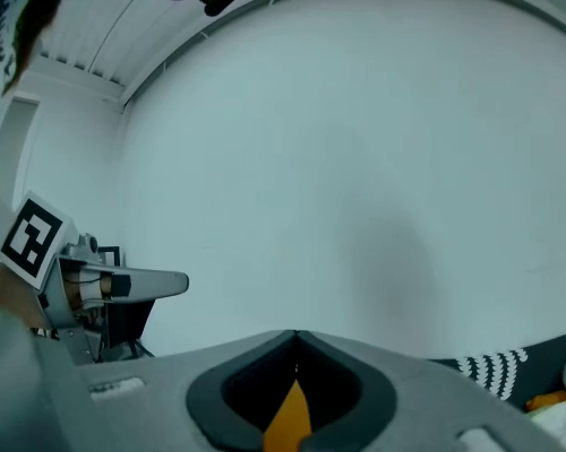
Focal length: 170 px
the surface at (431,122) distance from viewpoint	37.8 cm
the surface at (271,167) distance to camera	60.6 cm
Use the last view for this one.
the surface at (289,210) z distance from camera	56.4 cm
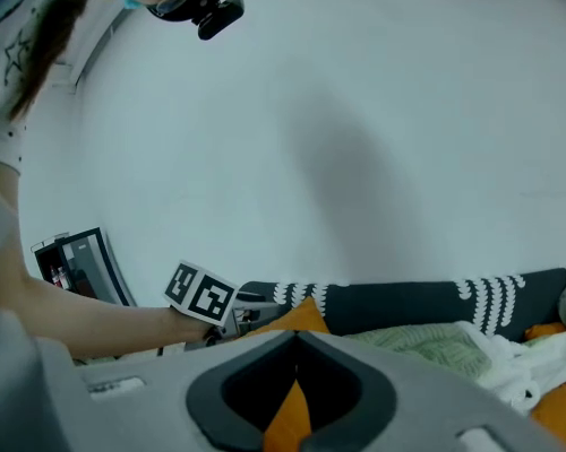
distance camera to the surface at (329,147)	44.0 cm
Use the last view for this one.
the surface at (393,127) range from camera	36.7 cm
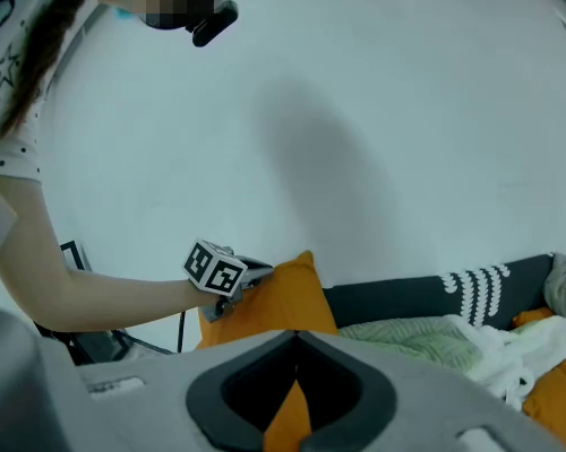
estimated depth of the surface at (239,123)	45.8 cm
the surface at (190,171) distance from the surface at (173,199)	12.8 cm
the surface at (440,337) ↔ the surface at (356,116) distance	59.6 cm
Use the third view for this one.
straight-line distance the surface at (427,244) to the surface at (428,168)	21.8 cm
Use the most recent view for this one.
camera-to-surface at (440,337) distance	25.8 cm
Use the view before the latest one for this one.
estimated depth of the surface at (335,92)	39.8 cm
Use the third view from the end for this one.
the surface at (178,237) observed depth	81.7 cm
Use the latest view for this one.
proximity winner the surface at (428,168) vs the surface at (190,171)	The surface at (428,168)
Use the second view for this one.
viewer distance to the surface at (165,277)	85.7 cm
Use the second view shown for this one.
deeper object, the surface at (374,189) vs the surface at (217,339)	The surface at (374,189)
